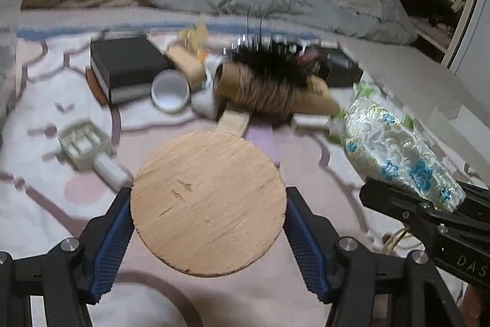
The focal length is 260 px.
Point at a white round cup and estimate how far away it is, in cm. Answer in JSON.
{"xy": [170, 91], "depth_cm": 34.4}
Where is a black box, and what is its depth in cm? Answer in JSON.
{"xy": [128, 65], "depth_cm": 32.8}
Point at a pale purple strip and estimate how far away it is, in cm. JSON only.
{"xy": [264, 140], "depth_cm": 33.2}
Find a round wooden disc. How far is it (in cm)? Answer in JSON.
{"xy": [208, 205], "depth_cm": 10.2}
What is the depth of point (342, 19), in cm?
87.0
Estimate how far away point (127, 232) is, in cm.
10.1
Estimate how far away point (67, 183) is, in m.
0.235
